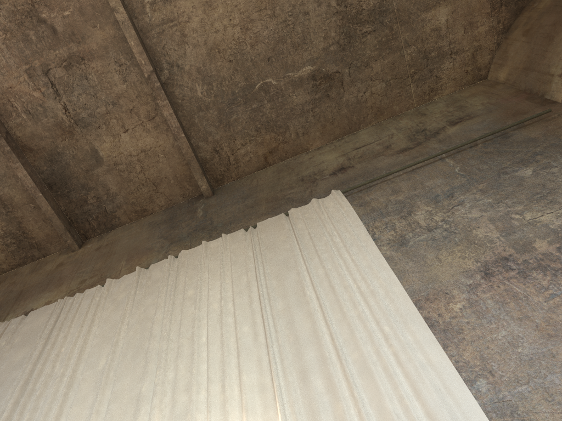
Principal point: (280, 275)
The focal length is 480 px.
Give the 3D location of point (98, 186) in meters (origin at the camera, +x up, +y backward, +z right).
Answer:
(1.91, -10.33, -3.91)

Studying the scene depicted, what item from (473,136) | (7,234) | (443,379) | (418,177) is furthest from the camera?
(7,234)

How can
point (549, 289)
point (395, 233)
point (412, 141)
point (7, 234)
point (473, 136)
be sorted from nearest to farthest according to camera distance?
point (549, 289) → point (395, 233) → point (473, 136) → point (412, 141) → point (7, 234)

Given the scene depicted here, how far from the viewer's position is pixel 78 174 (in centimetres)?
1013

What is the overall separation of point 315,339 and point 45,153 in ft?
25.2

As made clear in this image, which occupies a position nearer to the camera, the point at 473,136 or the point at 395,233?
the point at 395,233

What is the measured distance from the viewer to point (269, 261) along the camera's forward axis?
22.5 feet

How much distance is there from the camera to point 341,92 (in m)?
9.96

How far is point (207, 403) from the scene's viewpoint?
16.5 ft

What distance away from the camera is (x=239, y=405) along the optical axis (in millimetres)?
4831

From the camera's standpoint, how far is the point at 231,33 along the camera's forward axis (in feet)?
30.0

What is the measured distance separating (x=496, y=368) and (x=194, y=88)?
310 inches

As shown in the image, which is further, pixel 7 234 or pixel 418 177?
pixel 7 234

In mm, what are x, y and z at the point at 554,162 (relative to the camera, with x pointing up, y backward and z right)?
(1556, -6627, 3752)

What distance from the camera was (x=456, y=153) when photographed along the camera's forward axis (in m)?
7.88

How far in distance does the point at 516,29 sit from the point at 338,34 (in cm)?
353

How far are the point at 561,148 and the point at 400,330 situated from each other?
4173 mm

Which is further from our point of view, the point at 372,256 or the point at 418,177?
the point at 418,177

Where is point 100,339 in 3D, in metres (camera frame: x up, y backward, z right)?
(-0.89, -6.76, -2.53)

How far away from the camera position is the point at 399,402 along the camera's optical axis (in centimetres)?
414

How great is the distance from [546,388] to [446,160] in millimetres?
4829

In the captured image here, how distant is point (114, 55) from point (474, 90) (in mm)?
7177

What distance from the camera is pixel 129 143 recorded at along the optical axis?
995cm
